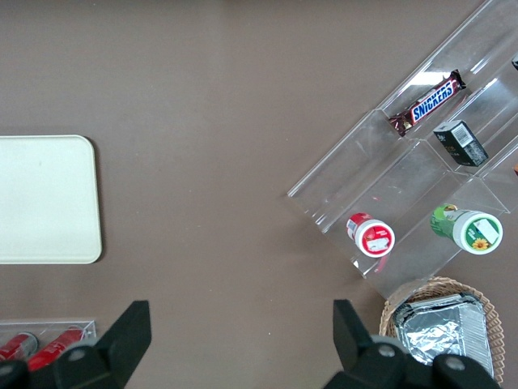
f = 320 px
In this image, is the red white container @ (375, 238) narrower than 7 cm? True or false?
True
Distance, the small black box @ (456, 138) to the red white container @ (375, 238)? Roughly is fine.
Measured in 3D, the distance from the small black box @ (456, 138) to the red white container @ (375, 238) is 20 cm.
